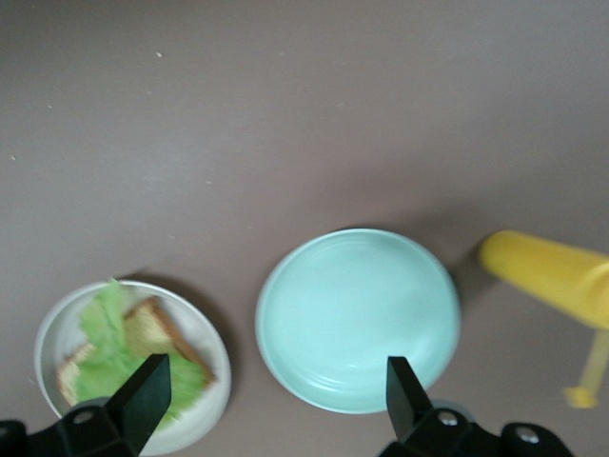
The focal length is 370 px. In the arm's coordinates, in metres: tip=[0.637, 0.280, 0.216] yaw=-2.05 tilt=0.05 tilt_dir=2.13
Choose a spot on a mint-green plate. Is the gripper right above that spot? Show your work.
Mint-green plate: pixel (358, 297)
Spot straight below the gripper: (299, 257)
Offset right in the picture ≈ 0.060 m
Offset up in the picture ≈ -0.046 m
Picture right, in the arm's axes = (cos(yaw), sin(yaw)) = (cos(-2.05), sin(-2.05)) = (-0.461, -0.887)
Picture up, in the arm's axes = (-sin(yaw), cos(yaw)) = (0.887, -0.461)
Move = offset right * picture right + offset up * picture up = 0.060 * (-0.461, -0.887) + (-0.046) * (0.887, -0.461) = (-0.068, -0.032) m
Target = tip + move = (0.637, 0.280) + (-0.068, -0.032) = (0.569, 0.248) m
Distance to move = sqrt((-0.068)^2 + (-0.032)^2) = 0.075 m
Lined up (within 0.02 m)? 0.075 >= 0.02, so no
